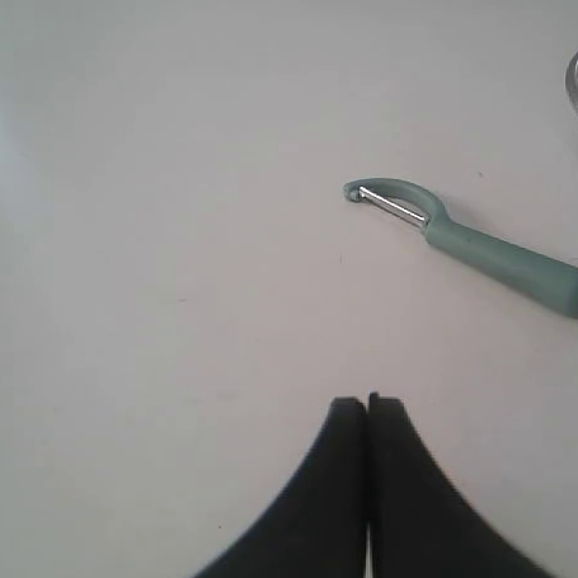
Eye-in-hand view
- jaw tip to the peeler distance: 227 millimeters
